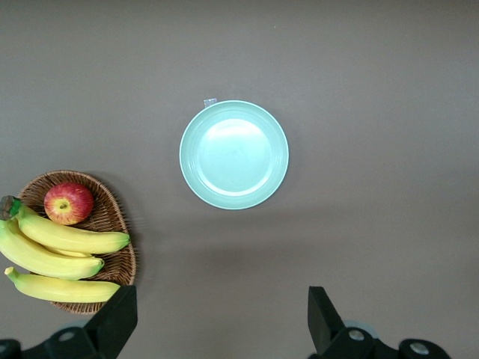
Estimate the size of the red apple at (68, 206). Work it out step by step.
True size ≈ 7.3 cm
Edge pixels: (68, 182), (68, 224)
Size in the image = 224 − 182 = 42 px
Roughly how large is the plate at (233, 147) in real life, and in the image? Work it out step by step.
True size ≈ 19.7 cm
Edge pixels: (234, 100), (234, 209)
Size in the image = 209 − 100 = 109 px
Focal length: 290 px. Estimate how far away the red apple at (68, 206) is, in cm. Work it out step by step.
Depth = focal length × true size / size in the image = 290 × 7.3 / 42 = 50.4 cm
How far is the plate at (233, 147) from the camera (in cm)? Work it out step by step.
Depth = focal length × true size / size in the image = 290 × 19.7 / 109 = 52.4 cm
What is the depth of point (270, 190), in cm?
53.4
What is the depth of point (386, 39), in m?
0.522
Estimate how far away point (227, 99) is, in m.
0.538
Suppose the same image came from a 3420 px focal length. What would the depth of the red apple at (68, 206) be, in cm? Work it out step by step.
Depth = focal length × true size / size in the image = 3420 × 7.3 / 42 = 594.4 cm
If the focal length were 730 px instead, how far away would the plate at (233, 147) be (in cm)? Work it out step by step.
Depth = focal length × true size / size in the image = 730 × 19.7 / 109 = 131.9 cm
